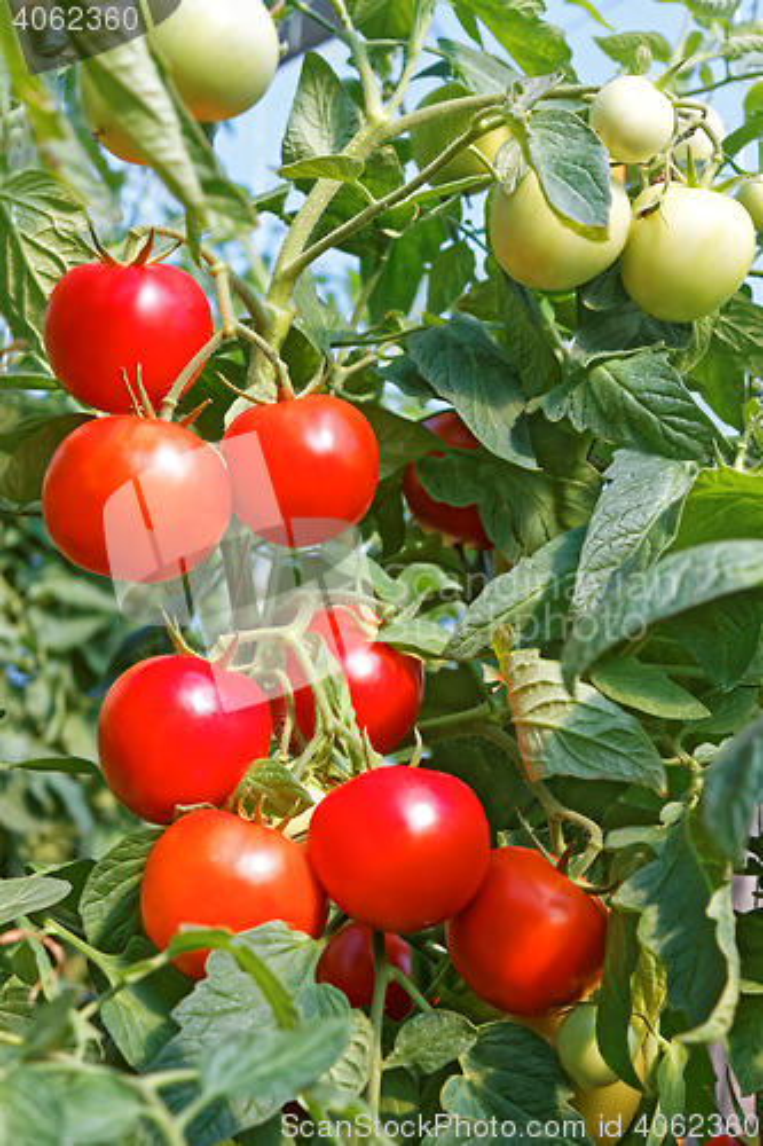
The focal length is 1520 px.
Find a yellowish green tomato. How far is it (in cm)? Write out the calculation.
Location: (686, 253)
Edges: (647, 312), (722, 195)
Size in the image = sqrt((722 - 647)^2 + (312 - 195)^2) = 139 px
Real size ≈ 5.7 cm
Depth = focal length * real size / size in the image = 1520 * 5.7 / 139 = 62.3 cm
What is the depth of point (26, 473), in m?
0.677
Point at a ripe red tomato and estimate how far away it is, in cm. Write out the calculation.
Location: (227, 881)
Edges: (140, 885), (315, 878)
Size in the image = sqrt((315 - 140)^2 + (885 - 878)^2) = 175 px
Real size ≈ 6.4 cm
Depth = focal length * real size / size in the image = 1520 * 6.4 / 175 = 55.6 cm
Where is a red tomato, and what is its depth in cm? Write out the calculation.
Location: (136, 498)
Edges: (44, 487), (230, 509)
Size in the image = sqrt((230 - 44)^2 + (509 - 487)^2) = 187 px
Real size ≈ 6.9 cm
Depth = focal length * real size / size in the image = 1520 * 6.9 / 187 = 56.1 cm
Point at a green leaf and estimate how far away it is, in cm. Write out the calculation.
Location: (688, 927)
Edges: (670, 833), (711, 1039)
Size in the image = sqrt((711 - 670)^2 + (1039 - 833)^2) = 210 px
Real size ≈ 6.9 cm
Depth = focal length * real size / size in the image = 1520 * 6.9 / 210 = 49.9 cm
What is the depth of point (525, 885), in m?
0.587
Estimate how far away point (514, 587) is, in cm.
60.3
